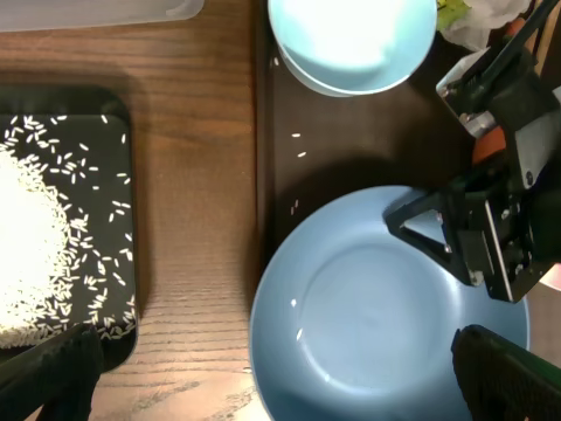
(1) Let me know the depth of the spot at 206,237. [cm] Roughly is fine. Just the number.
Solution: 29
(2) I need to know which is nearer the camera, the spot at 96,361 or the spot at 366,108.
Solution: spot at 96,361
(3) What is the depth separation between the spot at 444,194 and the spot at 98,74, the farther of the two in cm? Roughly is fine. Just the number.
Solution: 6
(4) Determine whether the spot at 279,222 is positioned at a distance of less than 60 centimetres from the camera.
Solution: Yes
